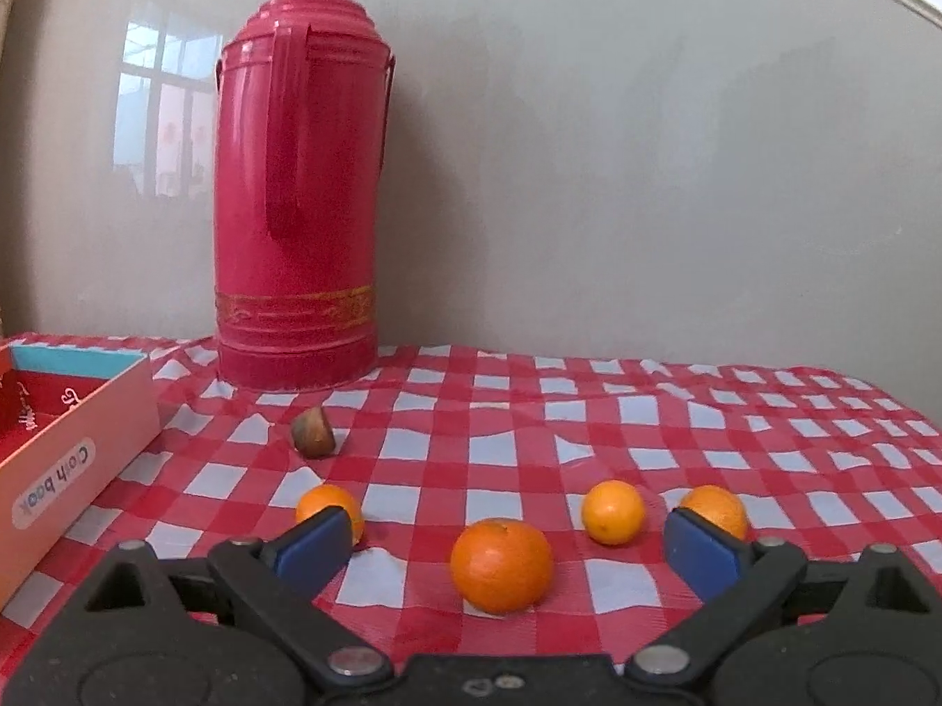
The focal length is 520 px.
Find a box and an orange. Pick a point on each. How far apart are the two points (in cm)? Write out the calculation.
Box: at (69, 456), depth ≈ 20.0 cm
Orange: at (502, 563), depth ≈ 19.4 cm
Gap across the image ≈ 23.4 cm
Depth gap = 20.0 - 19.4 = 0.6 cm
Straight-line distance = sqrt(gap across the image^2 + depth gap^2) = sqrt(23.4^2 + 0.6^2) = 23.4 cm
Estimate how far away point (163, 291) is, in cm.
50.0
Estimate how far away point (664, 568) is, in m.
0.23
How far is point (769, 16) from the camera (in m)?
0.41
